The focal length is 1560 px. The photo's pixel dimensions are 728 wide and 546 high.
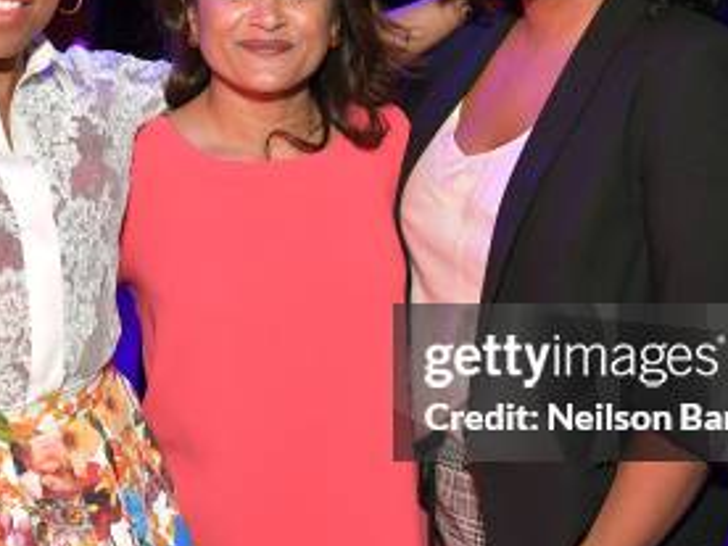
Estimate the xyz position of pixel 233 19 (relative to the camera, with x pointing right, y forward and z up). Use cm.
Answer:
(-18, 209, 34)

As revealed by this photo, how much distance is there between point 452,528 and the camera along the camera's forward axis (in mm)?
1932

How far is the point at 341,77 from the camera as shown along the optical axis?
7.11 feet

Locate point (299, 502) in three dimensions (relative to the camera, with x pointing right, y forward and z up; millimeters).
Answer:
(-85, 2041, -298)

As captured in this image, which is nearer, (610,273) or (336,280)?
(610,273)

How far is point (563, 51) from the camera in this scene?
6.07 feet

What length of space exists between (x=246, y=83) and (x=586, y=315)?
0.61m

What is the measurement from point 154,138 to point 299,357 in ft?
1.14

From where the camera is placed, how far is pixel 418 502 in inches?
81.3

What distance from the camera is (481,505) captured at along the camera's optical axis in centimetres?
183

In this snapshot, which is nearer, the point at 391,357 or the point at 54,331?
the point at 54,331

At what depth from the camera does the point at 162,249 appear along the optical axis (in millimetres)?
2011

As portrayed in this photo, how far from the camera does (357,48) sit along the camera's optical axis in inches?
85.7

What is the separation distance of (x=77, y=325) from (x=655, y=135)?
2.13 ft

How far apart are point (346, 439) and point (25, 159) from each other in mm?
610

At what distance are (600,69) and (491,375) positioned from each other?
360 millimetres

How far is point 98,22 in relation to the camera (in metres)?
4.00

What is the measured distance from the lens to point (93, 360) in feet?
5.66

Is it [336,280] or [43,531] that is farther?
[336,280]

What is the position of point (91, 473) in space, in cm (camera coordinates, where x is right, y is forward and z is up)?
(-30, 168, -22)

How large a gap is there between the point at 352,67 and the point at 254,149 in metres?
0.19
